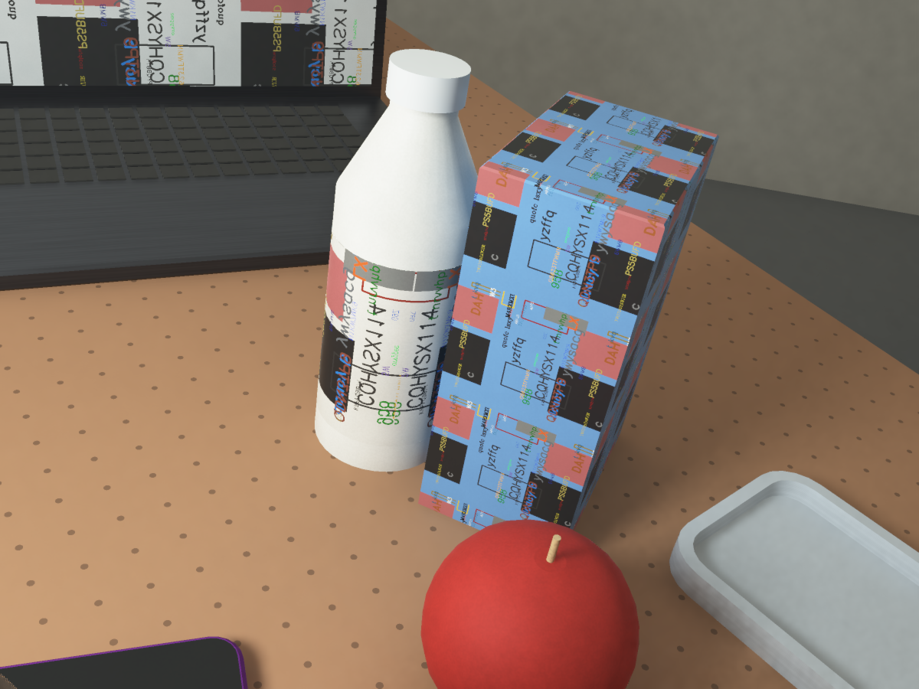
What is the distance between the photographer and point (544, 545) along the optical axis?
30.0cm

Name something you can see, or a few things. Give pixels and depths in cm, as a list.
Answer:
- bottle [396,268]: 35.5 cm
- laptop [178,134]: 63.6 cm

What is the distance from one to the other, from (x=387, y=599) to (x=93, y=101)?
1.535 feet

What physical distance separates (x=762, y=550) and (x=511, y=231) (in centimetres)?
19.3

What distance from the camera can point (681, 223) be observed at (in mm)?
352

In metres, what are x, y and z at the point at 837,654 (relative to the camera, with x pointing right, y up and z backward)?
(0.148, -0.121, -0.366)

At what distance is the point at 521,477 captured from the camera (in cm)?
37.0

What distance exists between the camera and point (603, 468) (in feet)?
1.43

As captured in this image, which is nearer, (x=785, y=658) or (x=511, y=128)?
(x=785, y=658)

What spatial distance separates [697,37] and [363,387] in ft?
8.02

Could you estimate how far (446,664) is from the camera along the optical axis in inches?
11.44

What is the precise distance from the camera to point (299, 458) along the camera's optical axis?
41.2 centimetres

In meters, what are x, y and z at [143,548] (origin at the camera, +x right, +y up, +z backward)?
(-0.121, -0.078, -0.358)

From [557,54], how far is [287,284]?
225.9cm

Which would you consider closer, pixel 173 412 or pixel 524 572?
pixel 524 572

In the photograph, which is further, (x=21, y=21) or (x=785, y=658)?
(x=21, y=21)

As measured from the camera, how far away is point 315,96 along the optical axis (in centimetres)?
73.4

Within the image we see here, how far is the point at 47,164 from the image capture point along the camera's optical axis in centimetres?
57.1
